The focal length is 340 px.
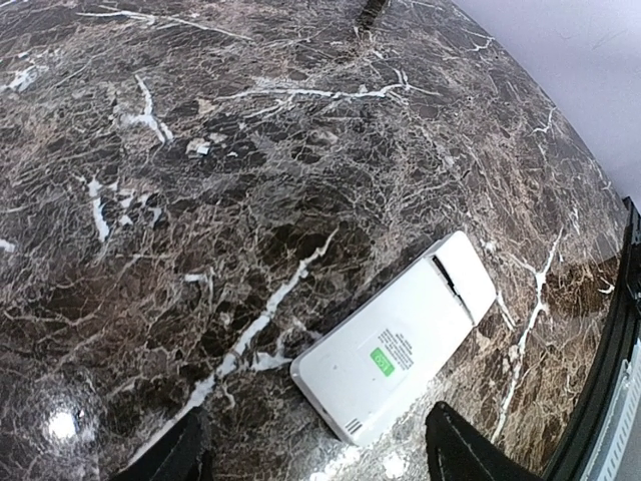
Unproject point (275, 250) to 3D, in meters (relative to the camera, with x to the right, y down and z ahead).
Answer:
(-0.020, 0.004, 0.185)

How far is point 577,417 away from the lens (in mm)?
210

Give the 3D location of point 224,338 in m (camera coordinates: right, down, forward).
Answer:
(-0.042, 0.046, 0.157)

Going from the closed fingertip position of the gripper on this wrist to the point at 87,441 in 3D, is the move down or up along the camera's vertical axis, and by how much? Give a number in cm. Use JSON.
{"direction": "down", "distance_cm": 3.6}

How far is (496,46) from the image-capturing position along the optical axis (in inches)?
19.25

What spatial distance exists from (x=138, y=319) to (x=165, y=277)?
0.025 m

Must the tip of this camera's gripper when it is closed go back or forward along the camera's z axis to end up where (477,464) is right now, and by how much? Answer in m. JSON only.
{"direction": "back", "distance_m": 0.035}

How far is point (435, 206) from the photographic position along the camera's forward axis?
0.242 m

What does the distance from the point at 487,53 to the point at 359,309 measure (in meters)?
0.503

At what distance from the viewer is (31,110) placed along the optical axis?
0.165 meters

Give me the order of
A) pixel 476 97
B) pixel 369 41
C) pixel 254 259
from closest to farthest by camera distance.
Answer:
1. pixel 254 259
2. pixel 369 41
3. pixel 476 97

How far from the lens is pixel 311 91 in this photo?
25.0cm

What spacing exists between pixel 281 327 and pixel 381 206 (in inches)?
4.12

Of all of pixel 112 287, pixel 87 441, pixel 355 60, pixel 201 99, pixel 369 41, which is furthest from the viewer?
pixel 369 41

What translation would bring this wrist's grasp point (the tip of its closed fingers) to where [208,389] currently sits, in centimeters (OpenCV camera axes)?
(-5.0, 1.4, 5.2)

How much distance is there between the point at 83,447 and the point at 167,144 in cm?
17.1

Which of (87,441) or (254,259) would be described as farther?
(254,259)

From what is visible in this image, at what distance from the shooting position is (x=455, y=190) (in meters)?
0.258

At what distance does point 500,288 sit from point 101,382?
262 millimetres

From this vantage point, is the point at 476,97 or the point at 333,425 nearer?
the point at 333,425

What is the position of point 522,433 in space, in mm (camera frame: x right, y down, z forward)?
(150, 136, 187)

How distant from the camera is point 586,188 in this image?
38.1 cm

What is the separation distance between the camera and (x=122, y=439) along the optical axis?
0.121m

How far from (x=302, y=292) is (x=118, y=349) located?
98 millimetres

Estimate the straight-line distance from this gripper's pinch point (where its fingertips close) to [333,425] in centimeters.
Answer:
6.3

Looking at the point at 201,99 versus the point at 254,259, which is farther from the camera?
the point at 201,99

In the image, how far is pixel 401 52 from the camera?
13.02 inches
